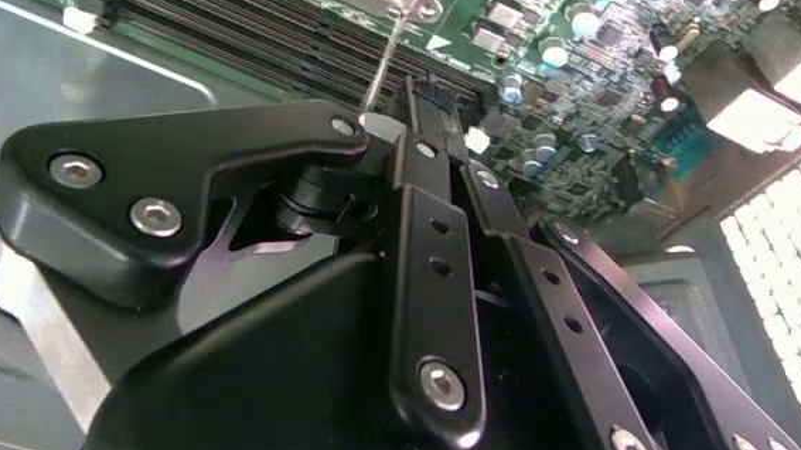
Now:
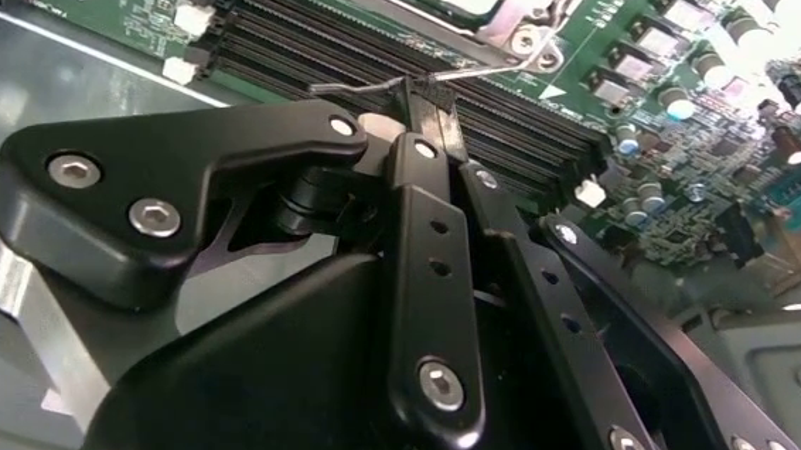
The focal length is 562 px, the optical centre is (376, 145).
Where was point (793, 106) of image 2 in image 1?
[658, 53]
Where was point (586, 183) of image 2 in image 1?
[473, 130]
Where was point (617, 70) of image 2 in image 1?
[491, 18]
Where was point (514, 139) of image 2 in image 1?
hidden
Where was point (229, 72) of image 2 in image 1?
[133, 24]
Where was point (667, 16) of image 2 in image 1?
out of view
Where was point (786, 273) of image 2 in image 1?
[668, 218]
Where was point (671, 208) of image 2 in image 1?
[568, 159]
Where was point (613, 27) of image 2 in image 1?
out of view
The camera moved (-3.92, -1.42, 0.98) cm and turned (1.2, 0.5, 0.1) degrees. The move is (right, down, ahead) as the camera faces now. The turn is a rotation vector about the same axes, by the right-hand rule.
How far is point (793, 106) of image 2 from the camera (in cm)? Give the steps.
In image 1: (658, 53)
Lens distortion: small
Corrected for the turn = (658, 53) rotated by (-1.2, -0.5, -0.1) degrees = (651, 65)
Shift in x = 651 - 793 = -142 px
Pixels from centre = 651 - 376 = 275 px
Depth = (focal length * move right - pixels from centre * move ahead) / shift = (562 * (-3.92) - 275 * 0.98) / (-142) = (-2203.04 - 269.5) / (-142) = -2472.54 / (-142) = 17.4 cm
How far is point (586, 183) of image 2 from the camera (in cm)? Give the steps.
In image 1: (473, 130)
Lens distortion: small
Corrected for the turn = (473, 130) rotated by (-1.2, -0.5, -0.1) degrees = (468, 142)
Shift in x = 468 - 586 = -118 px
Pixels from centre = 468 - 376 = 92 px
Depth = (focal length * move right - pixels from centre * move ahead) / shift = (562 * (-3.92) - 92 * 0.98) / (-118) = (-2203.04 - 90.16) / (-118) = -2293.2 / (-118) = 19.4 cm
